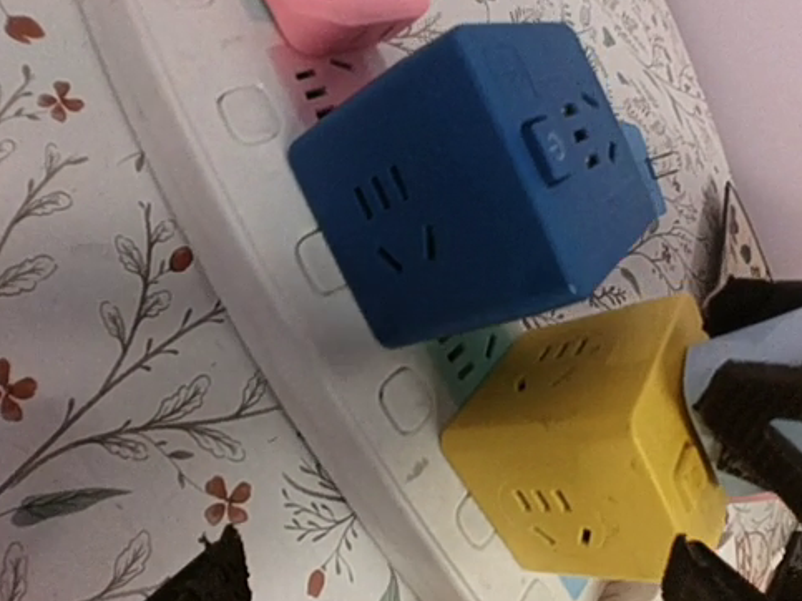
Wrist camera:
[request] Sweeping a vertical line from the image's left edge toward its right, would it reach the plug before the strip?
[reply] no
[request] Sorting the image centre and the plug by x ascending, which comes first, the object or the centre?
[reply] the centre
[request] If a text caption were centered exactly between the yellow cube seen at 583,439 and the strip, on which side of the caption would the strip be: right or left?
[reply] left
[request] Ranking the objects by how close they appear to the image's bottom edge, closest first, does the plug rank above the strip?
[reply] yes
